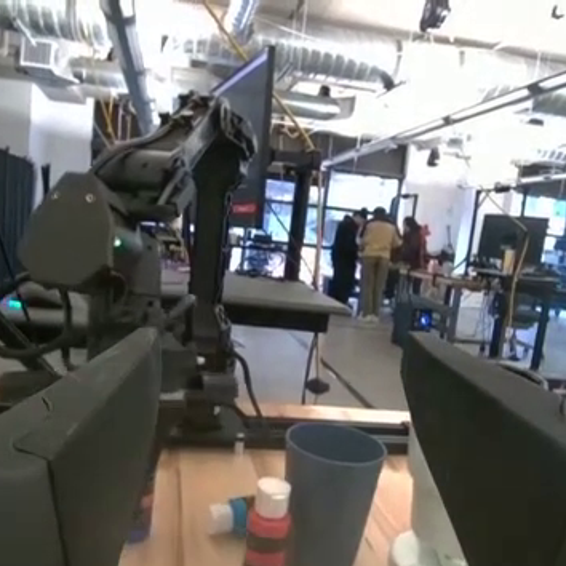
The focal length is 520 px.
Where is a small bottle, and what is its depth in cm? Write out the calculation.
Pixel: (269, 514)
Opposite edges: (249, 525), (288, 530)
Size in the image = √((288 - 249)² + (530 - 525)²) = 39 px
Physical size ≈ 3.1 cm
Distance from the camera = focal length · physical size / size in the image = 520 · 3.1 / 39 = 41.3 cm
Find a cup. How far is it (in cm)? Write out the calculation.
Pixel: (318, 549)
Opposite edges: (290, 499), (371, 499)
Size in the image = 371 - 290 = 81 px
Physical size ≈ 6.6 cm
Distance from the camera = focal length · physical size / size in the image = 520 · 6.6 / 81 = 42.4 cm
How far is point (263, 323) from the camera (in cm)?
110.8
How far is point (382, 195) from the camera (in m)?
5.35
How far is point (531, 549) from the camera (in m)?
0.07
